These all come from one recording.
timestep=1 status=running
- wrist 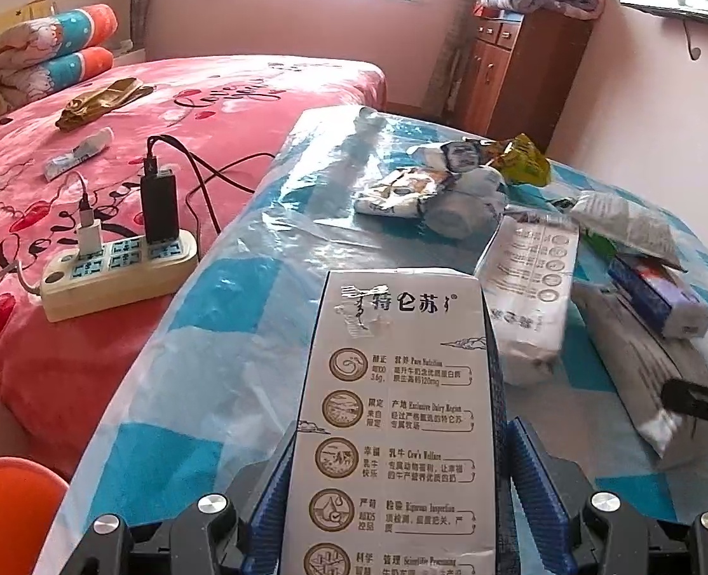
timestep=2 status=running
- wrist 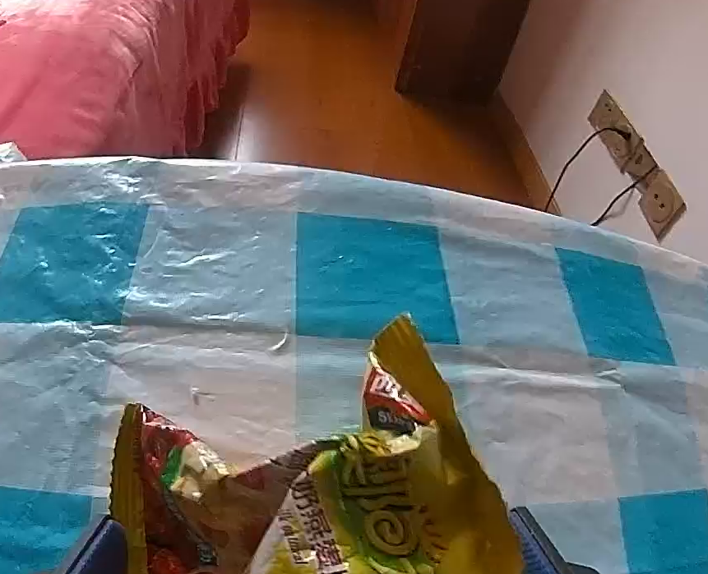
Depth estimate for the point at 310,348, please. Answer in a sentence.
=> By my estimate, the point at 310,348 is 15.9 cm from the camera.
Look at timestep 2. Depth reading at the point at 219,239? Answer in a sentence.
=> The estimated depth of the point at 219,239 from the camera is 17.9 cm.
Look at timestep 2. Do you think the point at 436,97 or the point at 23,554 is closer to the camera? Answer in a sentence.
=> Of the point at 436,97 and the point at 23,554, nearest the camera position is the point at 23,554.
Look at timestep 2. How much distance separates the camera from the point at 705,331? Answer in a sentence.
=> Along the camera's viewing axis, the point at 705,331 is 21.5 cm out.
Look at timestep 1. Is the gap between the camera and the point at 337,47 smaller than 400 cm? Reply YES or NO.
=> YES
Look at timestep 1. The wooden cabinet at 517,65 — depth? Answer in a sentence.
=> The wooden cabinet at 517,65 lies at roughly 134.5 cm from the camera.
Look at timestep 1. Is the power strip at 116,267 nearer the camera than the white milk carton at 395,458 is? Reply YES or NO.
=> NO
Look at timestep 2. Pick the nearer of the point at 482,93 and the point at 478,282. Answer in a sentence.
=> Between the point at 482,93 and the point at 478,282, the one that comes first in depth is the point at 478,282.
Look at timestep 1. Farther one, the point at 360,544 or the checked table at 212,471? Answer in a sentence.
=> Measured from the camera, the farther of the point at 360,544 and the checked table at 212,471 is the checked table at 212,471.
